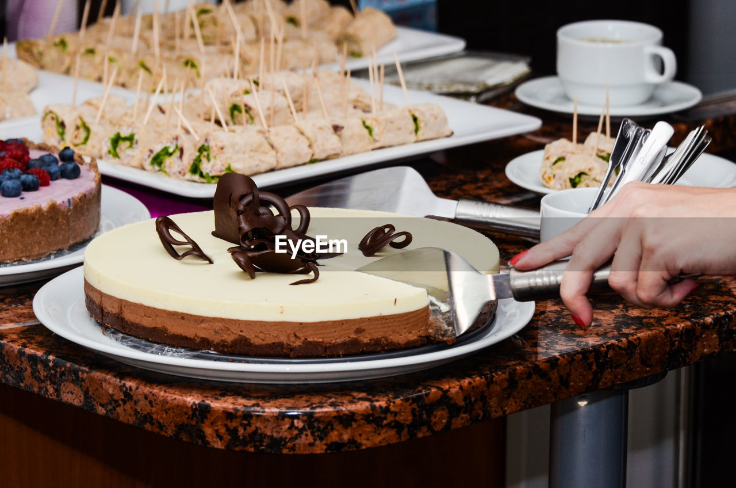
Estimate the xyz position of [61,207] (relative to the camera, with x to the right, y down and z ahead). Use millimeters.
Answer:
(-483, -57, 1486)

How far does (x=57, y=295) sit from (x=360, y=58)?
6.22 ft

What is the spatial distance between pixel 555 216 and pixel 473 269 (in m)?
0.36

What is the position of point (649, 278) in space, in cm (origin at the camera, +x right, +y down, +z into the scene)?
(32, 4, 107)

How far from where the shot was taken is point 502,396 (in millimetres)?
1127

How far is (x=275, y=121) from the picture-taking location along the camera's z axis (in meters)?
2.25

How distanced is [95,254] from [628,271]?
0.66 m

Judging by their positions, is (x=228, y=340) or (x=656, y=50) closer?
(x=228, y=340)

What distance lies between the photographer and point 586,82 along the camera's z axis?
245 cm

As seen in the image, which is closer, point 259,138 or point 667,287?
point 667,287

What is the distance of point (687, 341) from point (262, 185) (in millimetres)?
874

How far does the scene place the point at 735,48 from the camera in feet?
13.2

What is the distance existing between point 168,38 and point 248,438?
2.35 metres

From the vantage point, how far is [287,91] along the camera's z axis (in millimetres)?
2100

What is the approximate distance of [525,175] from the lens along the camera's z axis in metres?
1.91

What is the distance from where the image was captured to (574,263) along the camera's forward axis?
1.08 metres

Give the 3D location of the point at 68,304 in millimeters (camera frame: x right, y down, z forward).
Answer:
(-398, 80, 1254)

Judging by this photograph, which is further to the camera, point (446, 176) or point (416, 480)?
point (446, 176)

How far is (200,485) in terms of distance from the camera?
1419mm

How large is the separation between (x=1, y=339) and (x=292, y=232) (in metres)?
0.41

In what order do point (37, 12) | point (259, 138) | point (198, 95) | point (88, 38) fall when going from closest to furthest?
point (259, 138), point (198, 95), point (88, 38), point (37, 12)

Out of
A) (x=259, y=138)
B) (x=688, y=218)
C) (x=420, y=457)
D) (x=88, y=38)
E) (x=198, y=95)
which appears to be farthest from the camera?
(x=88, y=38)

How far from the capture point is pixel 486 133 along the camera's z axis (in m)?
2.11
